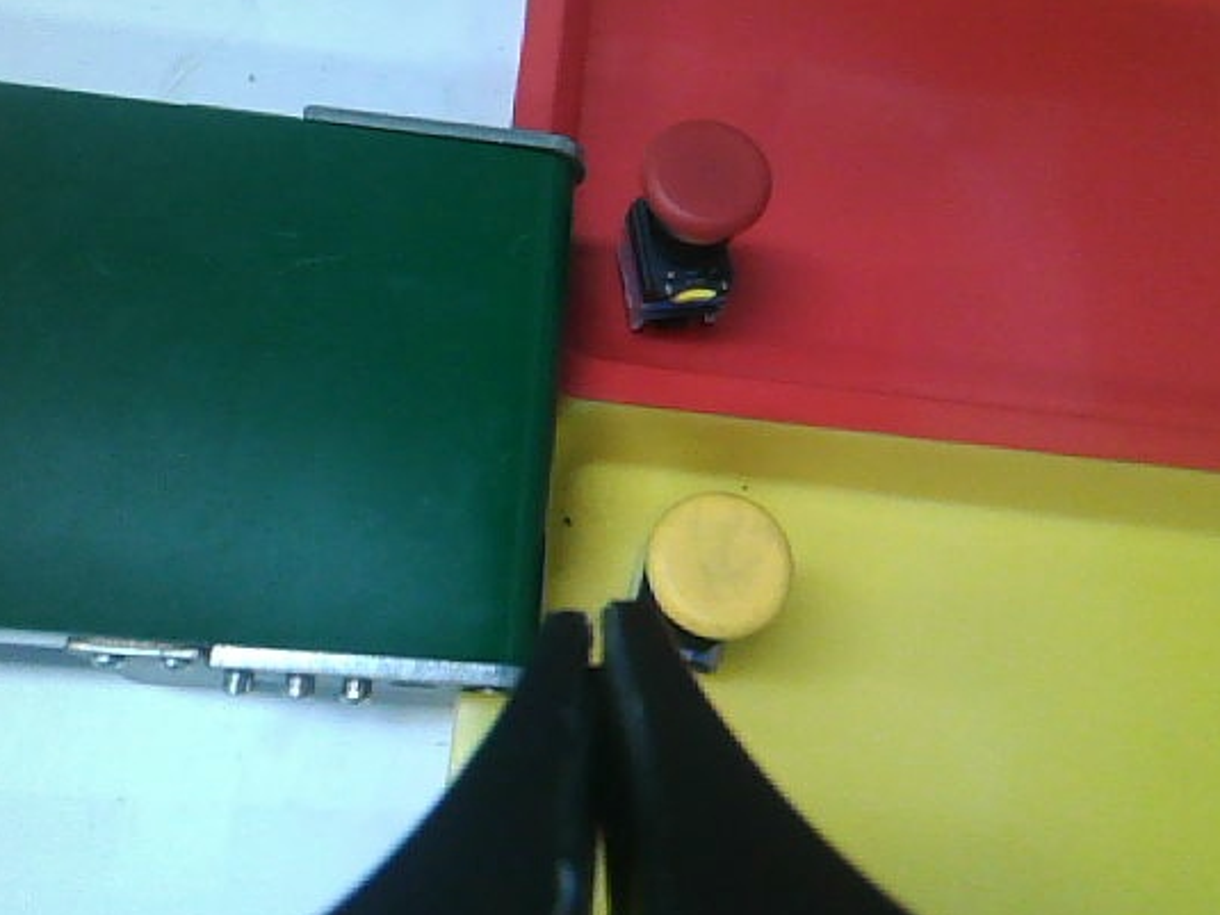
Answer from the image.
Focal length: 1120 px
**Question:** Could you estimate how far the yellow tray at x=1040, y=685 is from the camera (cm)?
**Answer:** 36.0cm

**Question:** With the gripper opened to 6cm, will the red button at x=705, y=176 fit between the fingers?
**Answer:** yes

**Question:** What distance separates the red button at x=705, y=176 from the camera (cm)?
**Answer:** 32.1cm

